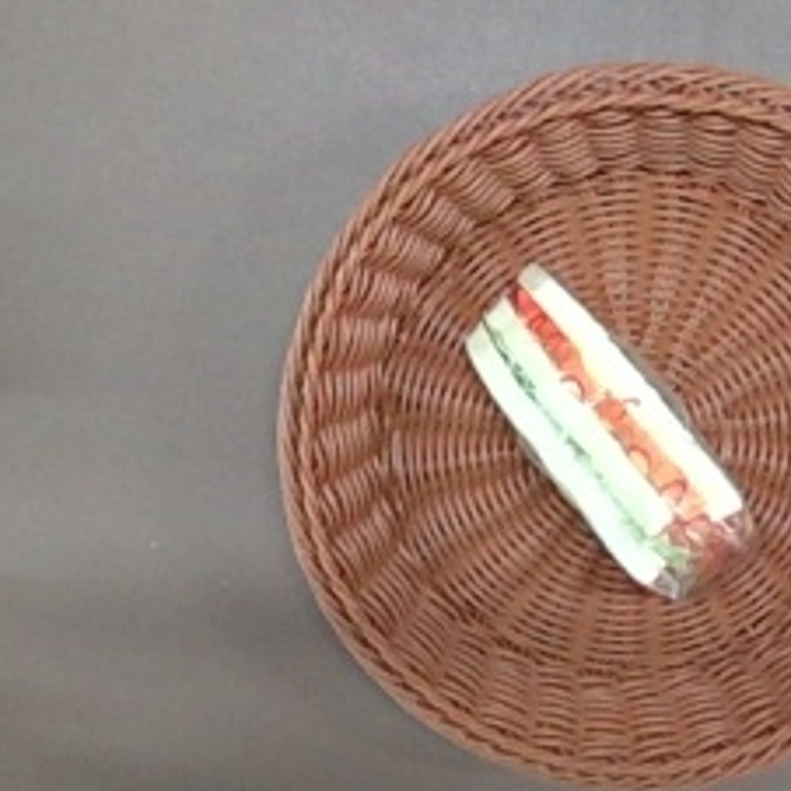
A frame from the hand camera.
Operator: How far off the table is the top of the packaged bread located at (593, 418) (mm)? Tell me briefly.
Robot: It reaches 129 millimeters.
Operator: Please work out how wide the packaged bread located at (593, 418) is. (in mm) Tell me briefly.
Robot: Around 53 millimeters, I'd say.
